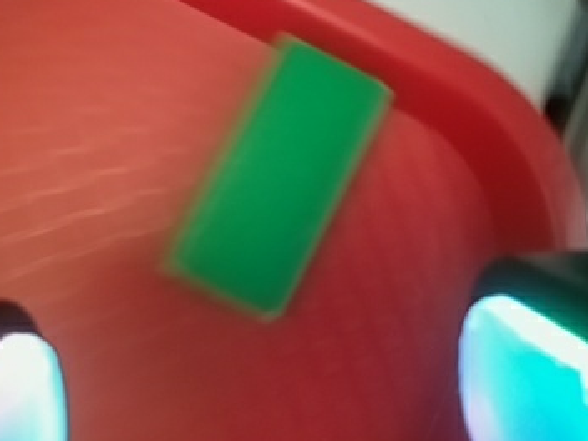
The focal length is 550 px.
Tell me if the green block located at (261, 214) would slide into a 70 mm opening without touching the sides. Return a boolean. True
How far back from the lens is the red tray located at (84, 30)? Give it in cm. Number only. 14.5
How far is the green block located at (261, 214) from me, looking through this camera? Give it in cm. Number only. 12.9
